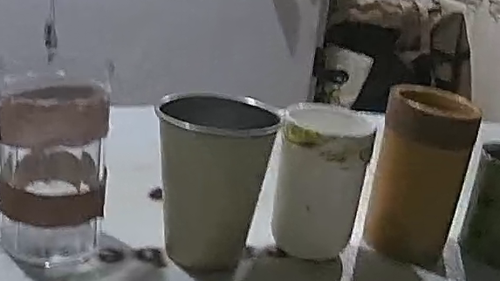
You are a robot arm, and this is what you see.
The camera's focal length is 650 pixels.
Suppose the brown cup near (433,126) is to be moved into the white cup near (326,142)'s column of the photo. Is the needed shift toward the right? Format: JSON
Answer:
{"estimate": "no"}
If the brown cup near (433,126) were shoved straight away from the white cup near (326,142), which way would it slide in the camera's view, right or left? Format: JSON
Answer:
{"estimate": "right"}
